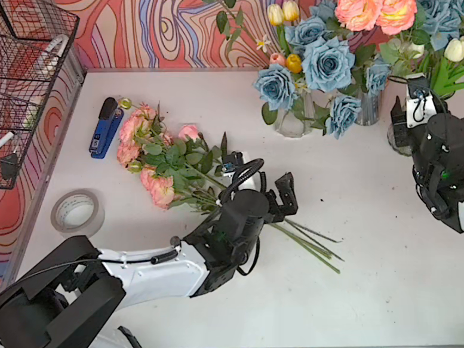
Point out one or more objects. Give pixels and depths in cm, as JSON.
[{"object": "blue stapler", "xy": [110, 115], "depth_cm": 108.2}]
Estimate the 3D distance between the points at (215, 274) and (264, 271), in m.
0.264
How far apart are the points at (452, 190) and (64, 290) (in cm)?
54.6
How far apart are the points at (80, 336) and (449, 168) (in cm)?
53.4
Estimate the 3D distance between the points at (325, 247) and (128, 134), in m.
0.481
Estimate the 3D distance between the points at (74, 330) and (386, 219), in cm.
67.9
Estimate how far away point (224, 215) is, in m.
0.654
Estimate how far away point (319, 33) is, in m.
0.809
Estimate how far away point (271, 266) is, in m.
0.885
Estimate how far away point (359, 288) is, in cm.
85.7
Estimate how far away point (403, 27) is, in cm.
71.9
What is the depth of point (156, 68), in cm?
126.3
